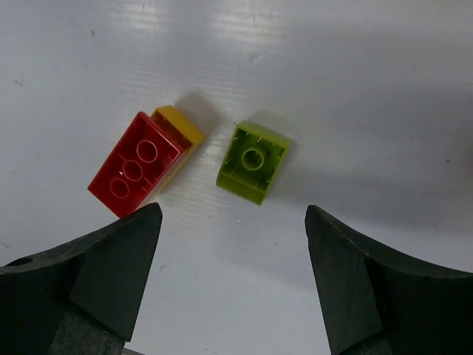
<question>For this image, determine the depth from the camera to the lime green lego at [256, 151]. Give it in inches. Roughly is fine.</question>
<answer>Somewhere near 6 inches.</answer>
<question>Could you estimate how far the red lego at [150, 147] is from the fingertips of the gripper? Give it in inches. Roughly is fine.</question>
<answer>2 inches.</answer>
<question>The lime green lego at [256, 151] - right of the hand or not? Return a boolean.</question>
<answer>True</answer>
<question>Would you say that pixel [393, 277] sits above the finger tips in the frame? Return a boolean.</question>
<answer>False.</answer>
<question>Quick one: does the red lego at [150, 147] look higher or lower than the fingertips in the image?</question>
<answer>In the image, the red lego at [150, 147] appears higher than the fingertips.</answer>
